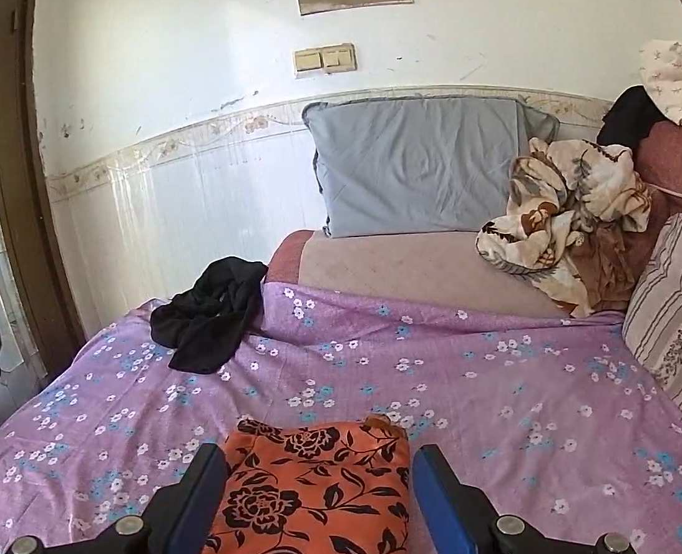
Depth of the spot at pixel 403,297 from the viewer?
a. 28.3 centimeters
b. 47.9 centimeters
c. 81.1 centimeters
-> c. 81.1 centimeters
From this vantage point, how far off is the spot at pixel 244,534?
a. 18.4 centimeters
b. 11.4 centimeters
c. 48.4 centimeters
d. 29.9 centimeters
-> d. 29.9 centimeters
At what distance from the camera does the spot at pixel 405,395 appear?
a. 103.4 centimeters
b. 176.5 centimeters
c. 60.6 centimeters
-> c. 60.6 centimeters
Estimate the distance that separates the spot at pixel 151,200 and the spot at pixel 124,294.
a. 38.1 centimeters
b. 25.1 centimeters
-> a. 38.1 centimeters
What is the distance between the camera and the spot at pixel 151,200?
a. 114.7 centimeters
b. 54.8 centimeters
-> a. 114.7 centimeters
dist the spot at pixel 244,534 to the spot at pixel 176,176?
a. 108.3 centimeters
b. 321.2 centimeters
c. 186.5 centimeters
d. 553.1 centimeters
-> a. 108.3 centimeters
